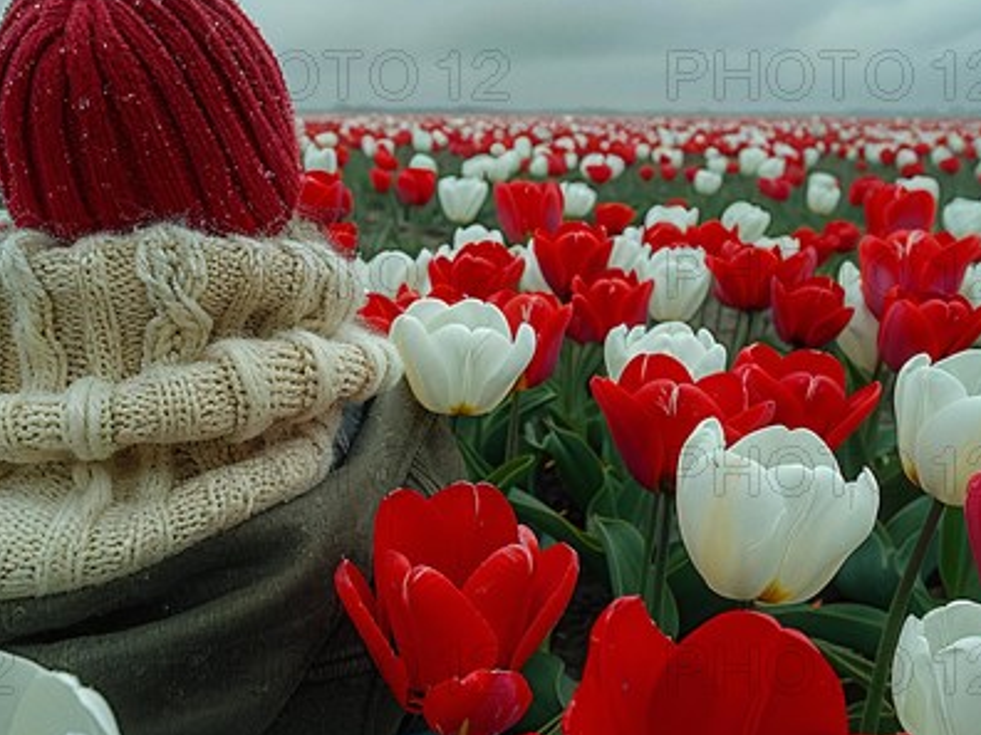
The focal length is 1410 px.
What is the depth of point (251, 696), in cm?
54.4
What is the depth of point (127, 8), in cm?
52.4
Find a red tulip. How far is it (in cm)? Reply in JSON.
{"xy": [457, 605], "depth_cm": 43.3}
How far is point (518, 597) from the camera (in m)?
0.452
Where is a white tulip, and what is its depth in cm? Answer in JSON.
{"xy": [979, 421], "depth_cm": 56.4}
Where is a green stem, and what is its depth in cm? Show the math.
Position in the image: (898, 622)
Edge pixels: (863, 733), (935, 501)
Apparent span = √((935 - 863)² + (733 - 501)²) = 243 px
True span ≈ 9.5 cm
Depth = focal length · true span / apparent span = 1410 · 9.5 / 243 = 55.1 cm
